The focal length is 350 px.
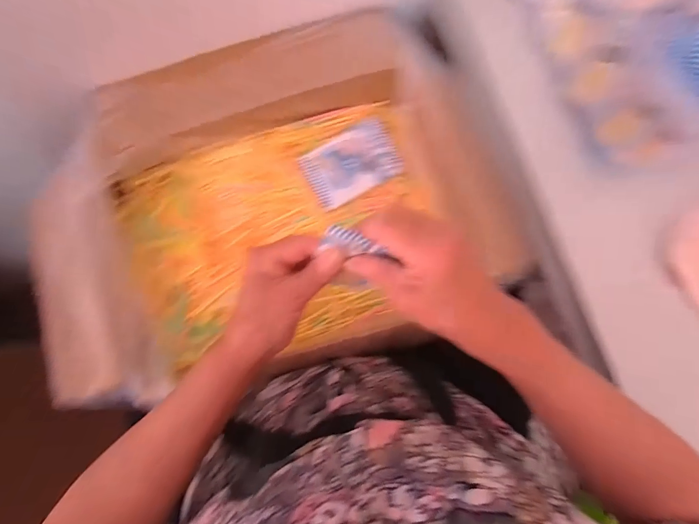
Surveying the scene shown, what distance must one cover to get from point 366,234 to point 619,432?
234mm

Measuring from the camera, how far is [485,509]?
8.28 inches

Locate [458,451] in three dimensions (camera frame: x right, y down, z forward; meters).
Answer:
(0.080, 0.140, 0.256)

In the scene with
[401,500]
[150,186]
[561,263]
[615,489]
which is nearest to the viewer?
[401,500]

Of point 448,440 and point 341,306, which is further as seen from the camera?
point 341,306

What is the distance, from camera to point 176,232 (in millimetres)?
427

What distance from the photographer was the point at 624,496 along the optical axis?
248mm

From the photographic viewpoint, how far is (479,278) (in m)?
0.235

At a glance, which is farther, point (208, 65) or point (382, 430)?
point (208, 65)

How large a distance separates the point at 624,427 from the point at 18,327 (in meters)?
0.879

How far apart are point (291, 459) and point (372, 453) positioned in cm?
6.8

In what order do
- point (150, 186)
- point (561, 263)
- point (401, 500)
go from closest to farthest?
point (401, 500), point (561, 263), point (150, 186)

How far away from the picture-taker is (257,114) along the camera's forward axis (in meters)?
0.414

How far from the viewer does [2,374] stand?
0.619 meters

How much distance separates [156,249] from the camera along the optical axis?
41.2 cm

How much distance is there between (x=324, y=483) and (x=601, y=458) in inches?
7.91

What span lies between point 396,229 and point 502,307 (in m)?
0.100

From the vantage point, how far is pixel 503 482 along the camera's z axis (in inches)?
9.24

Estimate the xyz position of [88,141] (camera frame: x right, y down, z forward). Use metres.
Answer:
(-0.284, -0.132, 0.378)

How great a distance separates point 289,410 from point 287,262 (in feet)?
0.471

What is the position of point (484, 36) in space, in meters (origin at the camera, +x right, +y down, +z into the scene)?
(0.168, -0.279, 0.430)

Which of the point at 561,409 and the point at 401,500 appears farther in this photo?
the point at 561,409

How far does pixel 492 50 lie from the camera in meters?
0.431
